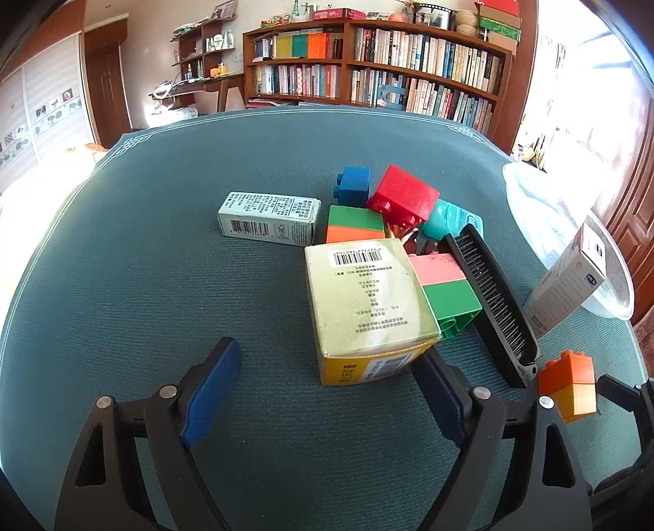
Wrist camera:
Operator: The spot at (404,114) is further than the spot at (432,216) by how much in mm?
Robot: 236 mm
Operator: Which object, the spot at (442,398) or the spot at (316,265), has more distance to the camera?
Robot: the spot at (316,265)
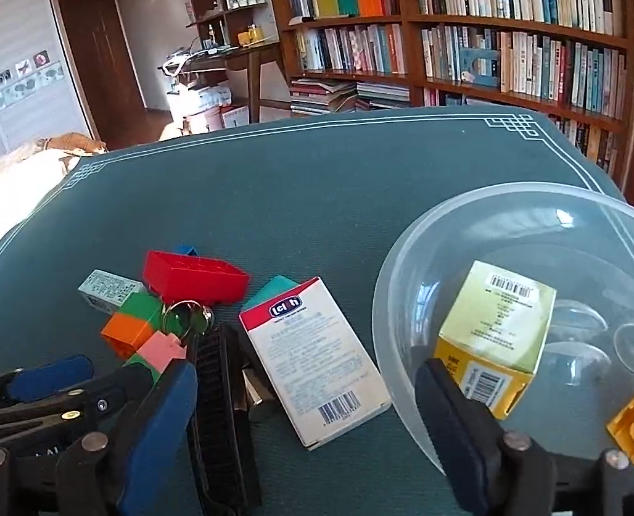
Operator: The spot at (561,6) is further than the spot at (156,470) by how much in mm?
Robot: 679 mm
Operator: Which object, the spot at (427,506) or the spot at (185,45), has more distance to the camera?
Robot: the spot at (185,45)
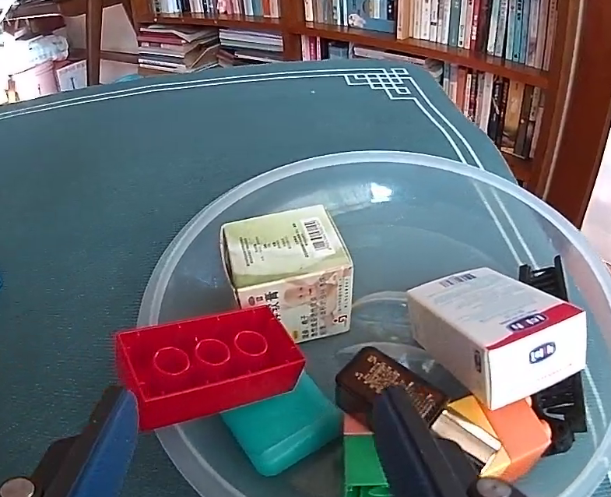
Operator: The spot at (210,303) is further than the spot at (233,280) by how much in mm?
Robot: 44 mm
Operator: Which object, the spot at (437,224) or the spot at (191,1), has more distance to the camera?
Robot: the spot at (191,1)
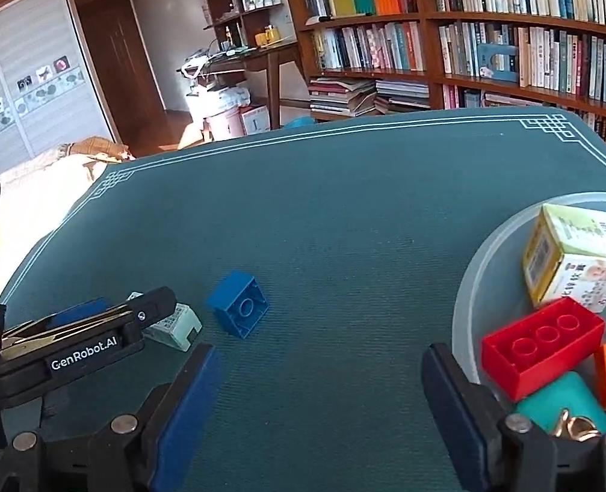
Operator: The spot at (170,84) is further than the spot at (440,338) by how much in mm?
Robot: 3883 mm
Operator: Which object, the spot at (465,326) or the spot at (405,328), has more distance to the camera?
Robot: the spot at (405,328)
